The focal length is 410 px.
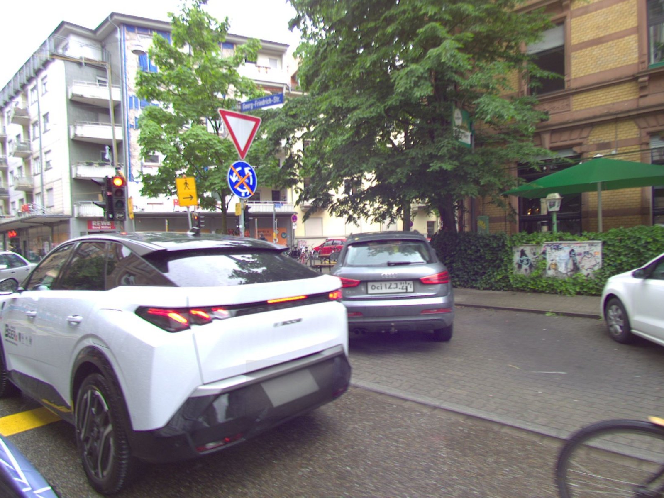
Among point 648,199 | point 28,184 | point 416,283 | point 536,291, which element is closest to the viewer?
point 416,283

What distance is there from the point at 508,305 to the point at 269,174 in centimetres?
2843

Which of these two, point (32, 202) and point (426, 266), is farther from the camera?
point (32, 202)

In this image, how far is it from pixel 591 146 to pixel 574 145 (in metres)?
0.46

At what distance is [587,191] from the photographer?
37.9 ft

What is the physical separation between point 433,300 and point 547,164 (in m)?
8.45

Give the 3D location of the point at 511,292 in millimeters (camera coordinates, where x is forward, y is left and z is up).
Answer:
(9044, -3954, -931)

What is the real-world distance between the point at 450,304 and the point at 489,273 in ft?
17.0

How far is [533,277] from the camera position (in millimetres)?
8971

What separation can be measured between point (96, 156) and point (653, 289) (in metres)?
34.9

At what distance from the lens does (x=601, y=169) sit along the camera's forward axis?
9395 mm

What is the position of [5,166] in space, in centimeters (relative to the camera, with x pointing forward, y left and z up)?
(3952, 3083, 760)

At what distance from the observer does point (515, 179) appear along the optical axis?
8704 millimetres

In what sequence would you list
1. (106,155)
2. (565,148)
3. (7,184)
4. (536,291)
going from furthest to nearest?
(7,184) → (106,155) → (565,148) → (536,291)

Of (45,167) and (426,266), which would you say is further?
(45,167)

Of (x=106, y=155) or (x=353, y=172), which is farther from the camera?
(x=106, y=155)

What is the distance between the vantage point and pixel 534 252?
8.98 metres

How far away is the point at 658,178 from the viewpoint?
10.3 m

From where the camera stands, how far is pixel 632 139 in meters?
11.1

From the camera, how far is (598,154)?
396 inches

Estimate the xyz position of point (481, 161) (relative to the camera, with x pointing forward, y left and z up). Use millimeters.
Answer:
(8089, -2948, 1670)

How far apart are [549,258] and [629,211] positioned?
4406 mm

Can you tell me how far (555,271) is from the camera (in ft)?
28.5
